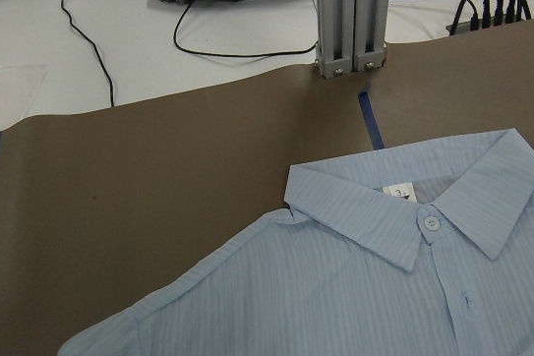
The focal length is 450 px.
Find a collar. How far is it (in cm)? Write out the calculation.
Pixel: (496, 169)
Edge pixels: (315, 219), (533, 189)
Span in pixels = √((533 − 315)² + (219 − 189)²) = 220 px
Real span ≈ 18.4 cm
Distance from the camera = focal length × real span / span in pixels = 450 × 18.4 / 220 = 37.6 cm
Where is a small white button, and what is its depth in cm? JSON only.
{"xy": [433, 224], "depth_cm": 37.6}
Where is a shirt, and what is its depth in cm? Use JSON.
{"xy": [361, 300], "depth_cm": 35.0}
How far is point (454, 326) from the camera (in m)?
0.327
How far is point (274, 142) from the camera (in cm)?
44.7
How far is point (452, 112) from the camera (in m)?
0.435
